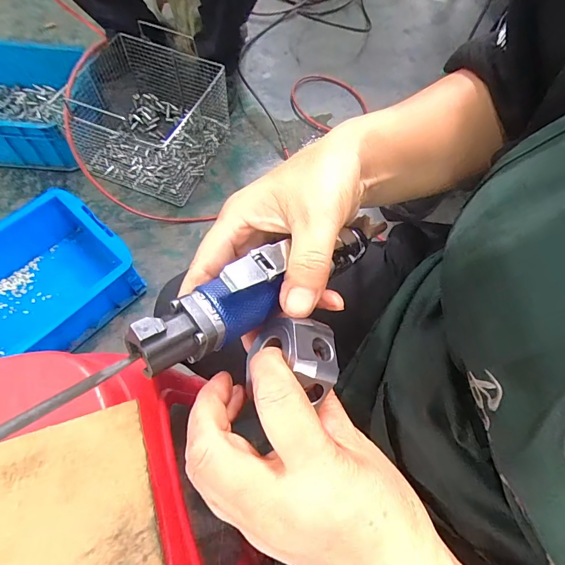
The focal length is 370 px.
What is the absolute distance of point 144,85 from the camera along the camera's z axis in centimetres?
107.1

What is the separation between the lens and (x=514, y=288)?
0.191 m

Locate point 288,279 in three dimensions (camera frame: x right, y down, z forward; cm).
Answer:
(0.3, -0.2, 17.8)

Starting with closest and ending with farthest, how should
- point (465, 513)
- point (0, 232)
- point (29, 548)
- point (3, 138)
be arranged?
1. point (29, 548)
2. point (465, 513)
3. point (0, 232)
4. point (3, 138)

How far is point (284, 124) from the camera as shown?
42.71 inches

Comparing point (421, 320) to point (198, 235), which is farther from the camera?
point (198, 235)

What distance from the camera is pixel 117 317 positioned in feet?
2.736

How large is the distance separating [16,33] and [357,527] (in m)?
1.798

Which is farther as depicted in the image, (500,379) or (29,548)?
(29,548)

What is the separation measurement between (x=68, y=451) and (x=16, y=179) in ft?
3.327

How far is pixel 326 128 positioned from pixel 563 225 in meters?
1.046

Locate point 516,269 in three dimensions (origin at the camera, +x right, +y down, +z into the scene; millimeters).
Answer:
(119, -7, 188)

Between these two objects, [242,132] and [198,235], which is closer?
[198,235]

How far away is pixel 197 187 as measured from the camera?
0.995 m

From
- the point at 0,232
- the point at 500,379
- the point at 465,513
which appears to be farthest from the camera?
the point at 0,232

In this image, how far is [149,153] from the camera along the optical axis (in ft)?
3.308

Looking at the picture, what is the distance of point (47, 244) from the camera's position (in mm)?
886

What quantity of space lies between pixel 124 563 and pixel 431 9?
1874mm

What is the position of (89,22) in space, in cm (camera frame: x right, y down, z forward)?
(-54.5, -73.3, 104.4)

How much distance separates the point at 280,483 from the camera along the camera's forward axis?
0.477 feet

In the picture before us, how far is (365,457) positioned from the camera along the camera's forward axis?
166mm

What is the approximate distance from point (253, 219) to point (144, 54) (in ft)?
3.378

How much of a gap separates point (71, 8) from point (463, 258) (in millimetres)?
1317
